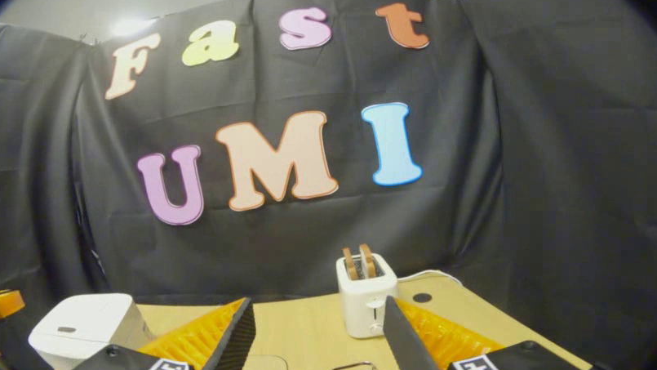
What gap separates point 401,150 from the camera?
85.4 centimetres

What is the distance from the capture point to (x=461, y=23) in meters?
0.837

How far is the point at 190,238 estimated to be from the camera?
80.6 cm

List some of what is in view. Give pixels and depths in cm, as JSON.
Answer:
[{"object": "pale wood counter", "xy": [321, 338], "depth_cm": 54.2}]

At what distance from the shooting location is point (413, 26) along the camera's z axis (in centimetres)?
86.8

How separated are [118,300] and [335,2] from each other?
4.445 feet

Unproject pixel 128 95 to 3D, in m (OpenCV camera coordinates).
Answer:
(-0.792, -0.423, 0.759)

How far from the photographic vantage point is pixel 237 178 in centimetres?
82.4

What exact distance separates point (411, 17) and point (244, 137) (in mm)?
907

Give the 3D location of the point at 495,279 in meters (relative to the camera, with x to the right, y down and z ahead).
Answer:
(0.701, 0.434, 0.858)

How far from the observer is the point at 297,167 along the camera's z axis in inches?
33.21

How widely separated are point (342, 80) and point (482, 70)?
1.958 ft

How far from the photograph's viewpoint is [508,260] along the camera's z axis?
0.839 m

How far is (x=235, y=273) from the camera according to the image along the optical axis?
82.8 centimetres

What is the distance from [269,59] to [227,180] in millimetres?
520
